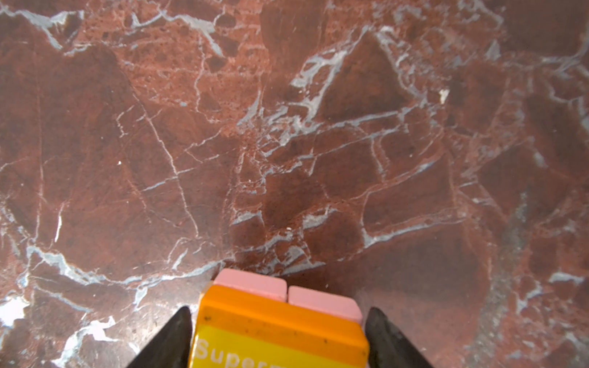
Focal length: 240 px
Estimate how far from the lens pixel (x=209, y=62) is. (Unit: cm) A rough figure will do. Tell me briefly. Roughly 12 cm.
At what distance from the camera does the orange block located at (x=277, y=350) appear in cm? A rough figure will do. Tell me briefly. The camera is 8 cm from the orange block located at (x=277, y=350).
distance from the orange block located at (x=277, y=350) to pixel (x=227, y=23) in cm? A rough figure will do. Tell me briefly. Close to 14 cm.
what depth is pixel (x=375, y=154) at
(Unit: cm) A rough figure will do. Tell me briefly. It's about 12 cm away.
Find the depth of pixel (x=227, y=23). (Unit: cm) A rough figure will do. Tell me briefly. That's 12 cm.
